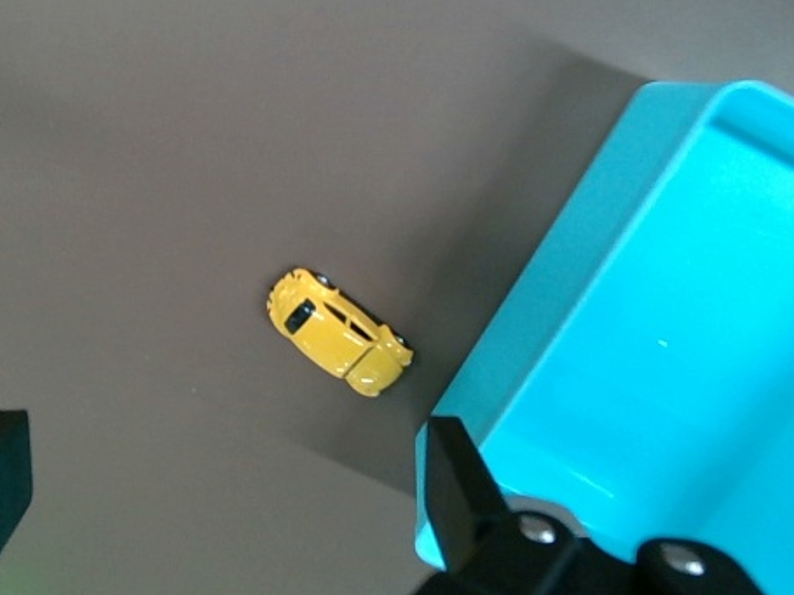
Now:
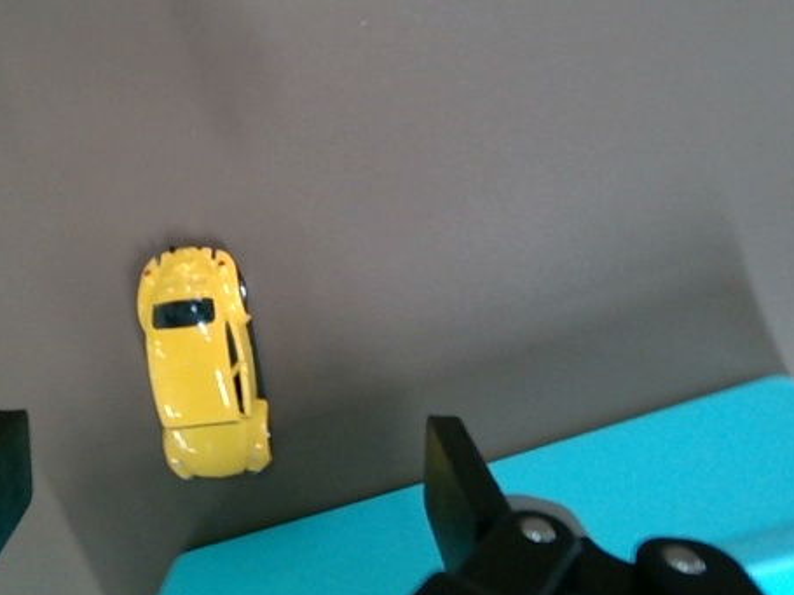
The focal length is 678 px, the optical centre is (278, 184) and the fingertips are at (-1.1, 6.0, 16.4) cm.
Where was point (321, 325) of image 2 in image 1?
[377, 263]
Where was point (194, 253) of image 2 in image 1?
[283, 282]
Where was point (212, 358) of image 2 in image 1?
[331, 326]
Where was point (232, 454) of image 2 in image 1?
[389, 365]
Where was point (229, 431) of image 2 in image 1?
[374, 355]
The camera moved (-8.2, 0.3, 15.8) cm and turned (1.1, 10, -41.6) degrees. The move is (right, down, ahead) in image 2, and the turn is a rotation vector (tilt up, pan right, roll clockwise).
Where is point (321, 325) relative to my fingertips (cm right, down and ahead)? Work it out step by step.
Same point in image 1: (377, 263)
Lens distortion: small
With the camera's turn undone = (377, 263) rotated by (-1.1, -10, 41.6) degrees = (186, 280)
Disparity in x = 186 − 321 = -135 px
Pixels from centre = 186 − 278 = -92 px
Depth = (focal length × move right − pixels from centre × move ahead) ÷ disparity = (678 × (-8.2) − (-92) × 15.8) ÷ (-135) = (-5559.6 − (-1453.6)) ÷ (-135) = -4106 ÷ (-135) = 30.4 cm
Right of the camera = (x − centre x) × depth ÷ focal length = (321 − 278) × 30.4 ÷ 678 = 1.9 cm
Down from the camera = (y − centre y) × depth ÷ focal length = (325 − 184) × 30.4 ÷ 678 = 6.3 cm
Offset = (right, down, depth) − fingertips = (1.9, 6.3, 30.4) − (-1.1, 6.0, 16.4) = (3.0, 0.3, 14.0) cm
Would the fingertips close on that exact spot? no
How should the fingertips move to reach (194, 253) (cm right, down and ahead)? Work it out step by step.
Same point in image 1: (283, 282)
Lens distortion: small
With the camera's turn undone = (283, 282) rotated by (-1.1, -10, 41.6) degrees = (101, 233)
Disparity in x = 101 − 194 = -93 px
Pixels from centre = 101 − 278 = -177 px
Depth = (focal length × move right − pixels from centre × move ahead) ÷ disparity = (678 × (-8.2) − (-177) × 15.8) ÷ (-93) = (-5559.6 − (-2796.6)) ÷ (-93) = -2763 ÷ (-93) = 29.7 cm
Right of the camera = (x − centre x) × depth ÷ focal length = (194 − 278) × 29.7 ÷ 678 = -3.7 cm
Down from the camera = (y − centre y) × depth ÷ focal length = (253 − 184) × 29.7 ÷ 678 = 3.0 cm
Offset = (right, down, depth) − fingertips = (-3.7, 3.0, 29.7) − (-1.1, 6.0, 16.4) = (-2.6, -3.0, 13.3) cm
Would the fingertips close on that exact spot? no
